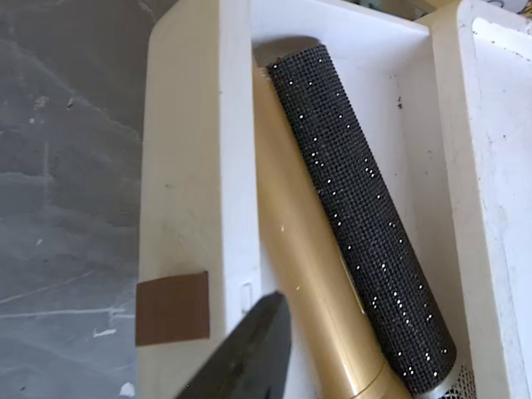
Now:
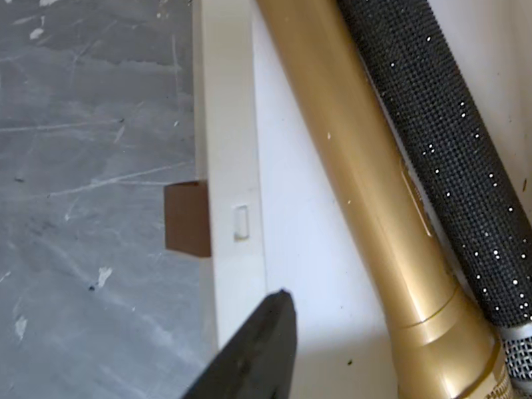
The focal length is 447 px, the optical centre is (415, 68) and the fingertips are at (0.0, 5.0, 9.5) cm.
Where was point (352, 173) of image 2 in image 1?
[300, 261]
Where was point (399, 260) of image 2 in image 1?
[337, 339]
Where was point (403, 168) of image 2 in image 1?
[338, 255]
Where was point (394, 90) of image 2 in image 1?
[329, 188]
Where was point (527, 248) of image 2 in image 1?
[433, 318]
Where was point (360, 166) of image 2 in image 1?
[307, 254]
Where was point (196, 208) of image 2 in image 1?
[187, 295]
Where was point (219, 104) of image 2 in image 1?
[229, 193]
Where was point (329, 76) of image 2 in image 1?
[285, 178]
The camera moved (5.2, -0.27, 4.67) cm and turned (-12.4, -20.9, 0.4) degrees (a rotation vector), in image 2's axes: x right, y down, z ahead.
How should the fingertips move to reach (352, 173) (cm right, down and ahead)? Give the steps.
Same point in image 1: (300, 261)
Lens distortion: small
Corrected for the turn = (300, 261) rotated by (12.4, 20.9, -0.4) degrees = (469, 151)
Shift in x = 469 − 352 = 117 px
Pixels from centre = 469 − 415 = 54 px
Depth = (focal length × move right − pixels from centre × move ahead) / shift = (447 × 5.2 − 54 × 4.67) / 117 = (2324.4 − 252.18) / 117 = 2072.22 / 117 = 17.7 cm
Right of the camera ≈ -2.5 cm
Down from the camera ≈ 3.9 cm
From the fingertips = (right, down, depth) − fingertips = (-2.5, 3.9, 17.7) − (0.0, 5.0, 9.5) = (-2.5, -1.1, 8.2) cm
Between the fingers? no
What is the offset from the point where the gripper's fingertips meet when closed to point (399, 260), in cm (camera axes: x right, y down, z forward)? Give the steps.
Same point in image 1: (337, 339)
Lens distortion: small
Corrected for the turn = (337, 339) rotated by (12.4, 20.9, -0.4) degrees = (504, 221)
Shift in x = 504 − 399 = 105 px
Pixels from centre = 504 − 415 = 89 px
Depth = (focal length × move right − pixels from centre × move ahead) / shift = (447 × 5.2 − 89 × 4.67) / 105 = (2324.4 − 415.63) / 105 = 1908.77 / 105 = 18.2 cm
Right of the camera ≈ -0.6 cm
Down from the camera ≈ 7.3 cm
From the fingertips = (right, down, depth) − fingertips = (-0.6, 7.3, 18.2) − (0.0, 5.0, 9.5) = (-0.6, 2.3, 8.7) cm
Between the fingers? no
